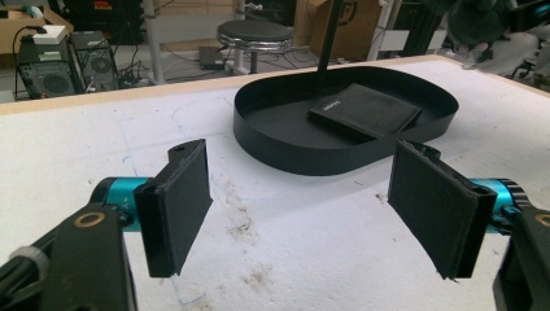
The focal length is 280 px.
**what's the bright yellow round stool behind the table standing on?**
the floor, but the stool's seat is black

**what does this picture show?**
a two-fingered gripper over a white table, facing a black rounded tray with a flat black item in it.

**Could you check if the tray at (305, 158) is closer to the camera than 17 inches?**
yes

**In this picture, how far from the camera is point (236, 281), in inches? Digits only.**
6.6

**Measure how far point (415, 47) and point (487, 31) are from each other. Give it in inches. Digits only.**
61.6

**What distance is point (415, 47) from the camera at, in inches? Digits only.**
65.1

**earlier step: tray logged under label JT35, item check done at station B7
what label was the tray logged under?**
JT35

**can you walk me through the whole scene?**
two dark gripper fingers with teal parts reach in over a white, slightly smudged tabletop. ahead of them is a black tray with rounded ends, holding a flat black item. behind the table there's a round stool, a cardboard box, some electronic equipment and loose cables on the floor.

